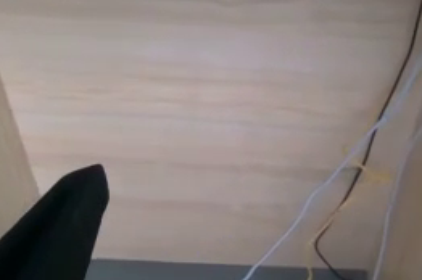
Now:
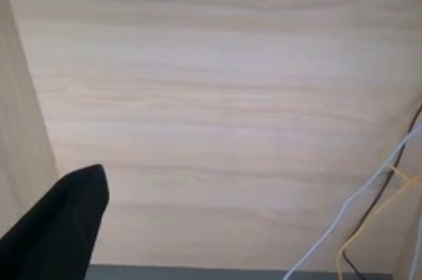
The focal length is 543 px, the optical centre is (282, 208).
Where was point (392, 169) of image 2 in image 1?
[359, 164]
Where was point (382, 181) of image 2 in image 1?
[351, 175]
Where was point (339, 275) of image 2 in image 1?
[308, 270]
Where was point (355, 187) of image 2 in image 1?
[324, 182]
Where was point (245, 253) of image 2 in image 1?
[218, 247]
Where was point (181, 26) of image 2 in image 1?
[143, 19]
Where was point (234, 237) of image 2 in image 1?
[206, 231]
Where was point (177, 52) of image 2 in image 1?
[141, 45]
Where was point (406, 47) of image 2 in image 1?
[369, 41]
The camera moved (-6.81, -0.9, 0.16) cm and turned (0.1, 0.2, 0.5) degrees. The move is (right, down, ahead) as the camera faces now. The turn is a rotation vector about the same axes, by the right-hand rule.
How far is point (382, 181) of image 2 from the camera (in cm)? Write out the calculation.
In image 1: (351, 175)
Lens distortion: small
Corrected for the turn = (351, 175) rotated by (-0.1, -0.2, -0.5) degrees = (349, 175)
Parallax in x = 349 - 382 = -33 px
Pixels from centre = 349 - 282 = 67 px
Depth = (focal length * move right - pixels from centre * move ahead) / parallax = (543 * (-6.81) - 67 * 0.16) / (-33) = (-3697.83 - 10.72) / (-33) = -3708.55 / (-33) = 112.4 cm
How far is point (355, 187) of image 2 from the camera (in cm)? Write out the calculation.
In image 1: (324, 182)
Lens distortion: small
Corrected for the turn = (324, 182) rotated by (-0.1, -0.2, -0.5) degrees = (322, 183)
Parallax in x = 322 - 355 = -33 px
Pixels from centre = 322 - 282 = 40 px
Depth = (focal length * move right - pixels from centre * move ahead) / parallax = (543 * (-6.81) - 40 * 0.16) / (-33) = (-3697.83 - 6.4) / (-33) = -3704.23 / (-33) = 112.2 cm
